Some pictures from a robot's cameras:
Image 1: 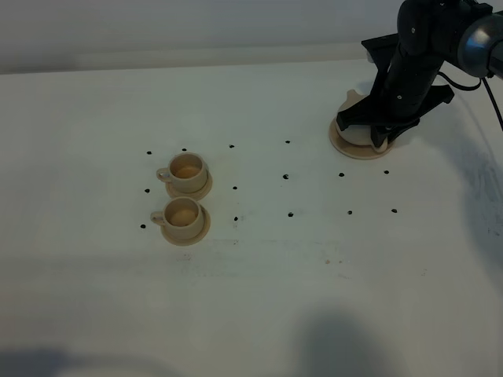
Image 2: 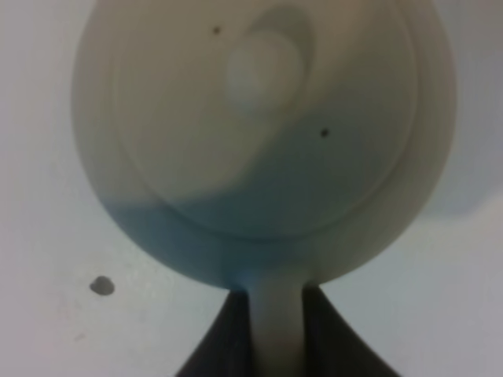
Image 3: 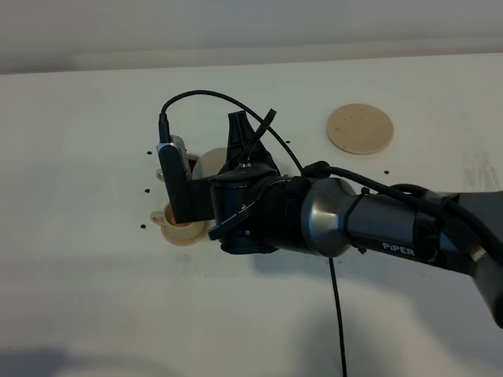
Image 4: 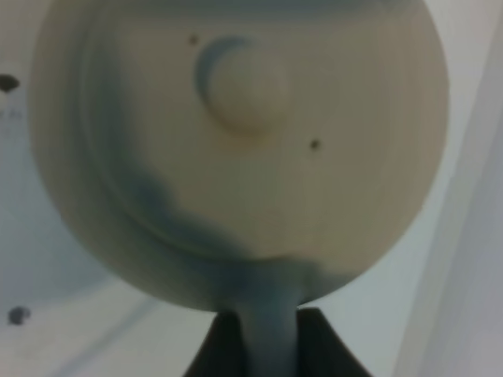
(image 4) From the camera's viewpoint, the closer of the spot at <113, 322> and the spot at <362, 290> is the spot at <113, 322>.
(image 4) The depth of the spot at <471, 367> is 48.9 centimeters.
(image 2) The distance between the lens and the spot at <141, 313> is 18.0 centimeters.
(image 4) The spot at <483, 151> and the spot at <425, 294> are 12.8 centimeters apart.
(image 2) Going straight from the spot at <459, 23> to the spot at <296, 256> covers 9.4 centimeters.
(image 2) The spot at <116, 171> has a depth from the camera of 15.9 centimeters.
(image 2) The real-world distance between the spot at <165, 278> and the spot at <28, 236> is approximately 5.1 centimeters.
